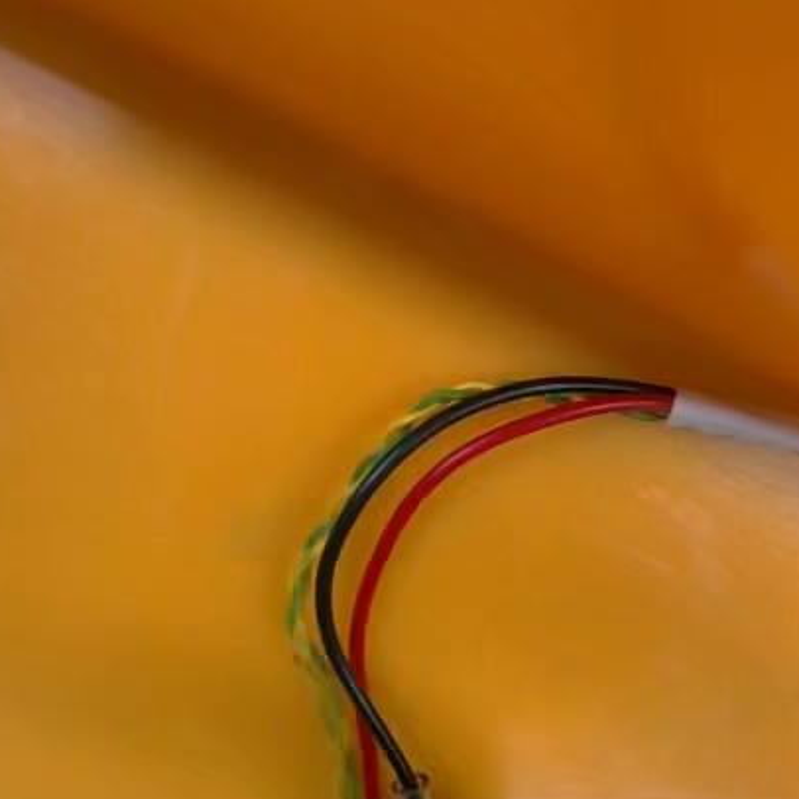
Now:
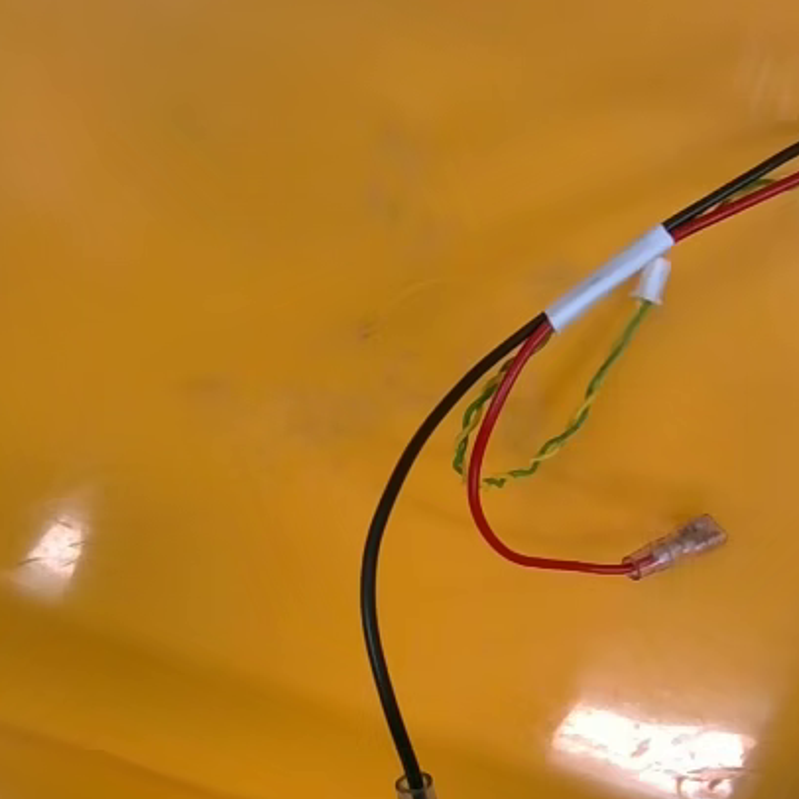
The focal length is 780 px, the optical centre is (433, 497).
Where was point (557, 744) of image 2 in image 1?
out of view
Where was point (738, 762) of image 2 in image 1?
out of view
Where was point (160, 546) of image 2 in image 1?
out of view
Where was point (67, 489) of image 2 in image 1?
out of view
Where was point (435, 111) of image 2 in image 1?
[69, 797]
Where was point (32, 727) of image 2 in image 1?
out of view
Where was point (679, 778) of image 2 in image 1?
out of view
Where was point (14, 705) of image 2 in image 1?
out of view
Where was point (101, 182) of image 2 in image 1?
out of view
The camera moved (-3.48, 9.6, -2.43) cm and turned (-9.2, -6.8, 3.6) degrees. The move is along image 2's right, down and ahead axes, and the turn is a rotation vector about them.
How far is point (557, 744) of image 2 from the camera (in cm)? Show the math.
In image 1: out of view, so can't triangulate
Depth by eye ≈ 19.6 cm
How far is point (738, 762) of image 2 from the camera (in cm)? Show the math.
In image 1: out of view, so can't triangulate
Depth by eye ≈ 19.6 cm
